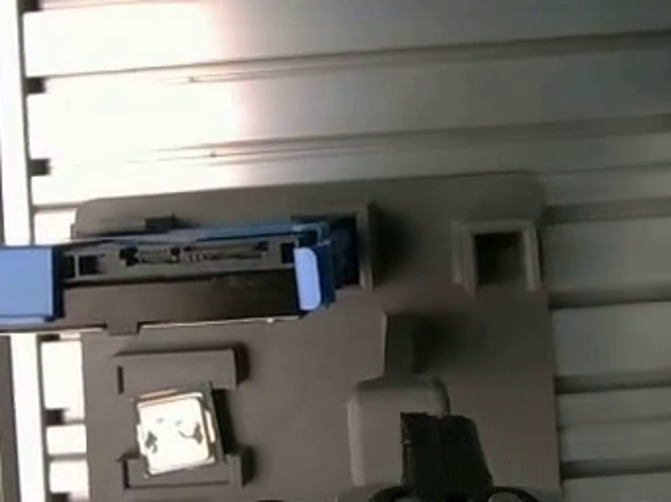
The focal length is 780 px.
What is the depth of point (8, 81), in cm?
37.3
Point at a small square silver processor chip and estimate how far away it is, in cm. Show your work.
Pixel: (177, 430)
Edge pixels: (138, 437), (216, 424)
Span in the image = sqrt((216 - 138)**2 + (437 - 424)**2) = 79 px
Real span ~ 3.5 cm
Distance from the camera = focal length * real span / span in the image = 780 * 3.5 / 79 = 34.6 cm
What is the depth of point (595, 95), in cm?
36.6
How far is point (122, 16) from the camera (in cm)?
37.3
